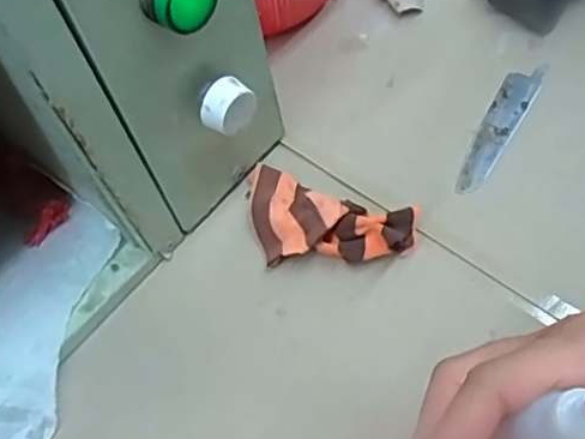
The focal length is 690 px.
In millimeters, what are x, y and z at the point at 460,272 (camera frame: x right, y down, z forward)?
(86, 27, 347)

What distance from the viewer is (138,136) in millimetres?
305

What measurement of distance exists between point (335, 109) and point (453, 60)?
7.9 cm

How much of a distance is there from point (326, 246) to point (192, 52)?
4.53 inches

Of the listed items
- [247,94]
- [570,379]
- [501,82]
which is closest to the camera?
[570,379]

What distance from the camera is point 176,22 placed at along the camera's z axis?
0.879 feet

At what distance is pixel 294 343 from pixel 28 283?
0.14m

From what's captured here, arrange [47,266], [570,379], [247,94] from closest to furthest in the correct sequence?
[570,379]
[247,94]
[47,266]

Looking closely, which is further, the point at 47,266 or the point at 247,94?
the point at 47,266

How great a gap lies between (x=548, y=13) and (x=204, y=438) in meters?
0.33

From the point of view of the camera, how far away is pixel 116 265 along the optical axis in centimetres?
36.0

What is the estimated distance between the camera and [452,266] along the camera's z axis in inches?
13.70

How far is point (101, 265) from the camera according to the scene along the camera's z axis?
35.7 cm

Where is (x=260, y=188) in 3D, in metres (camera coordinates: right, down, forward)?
(-0.017, -0.017, 0.380)

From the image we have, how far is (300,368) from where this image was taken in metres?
0.34

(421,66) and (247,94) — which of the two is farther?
(421,66)

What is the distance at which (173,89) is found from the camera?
1.016 feet

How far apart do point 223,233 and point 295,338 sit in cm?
7.2

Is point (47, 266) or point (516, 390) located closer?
point (516, 390)

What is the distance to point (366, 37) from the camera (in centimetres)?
44.3

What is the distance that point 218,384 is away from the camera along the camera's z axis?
33.8 cm

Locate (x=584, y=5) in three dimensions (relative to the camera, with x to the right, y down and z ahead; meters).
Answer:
(0.188, -0.138, 0.433)
